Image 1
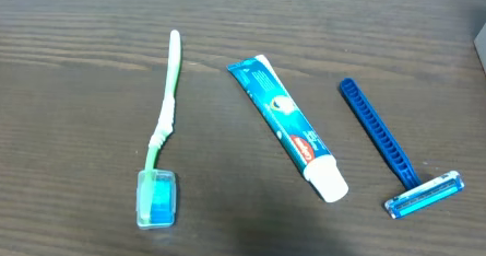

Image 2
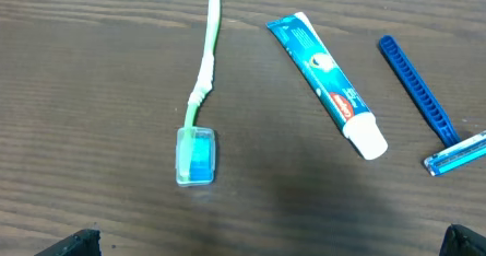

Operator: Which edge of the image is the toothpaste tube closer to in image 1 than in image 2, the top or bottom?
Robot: Bottom.
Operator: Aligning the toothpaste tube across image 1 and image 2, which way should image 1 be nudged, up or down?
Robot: Up.
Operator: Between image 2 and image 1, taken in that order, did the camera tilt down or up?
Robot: Up.
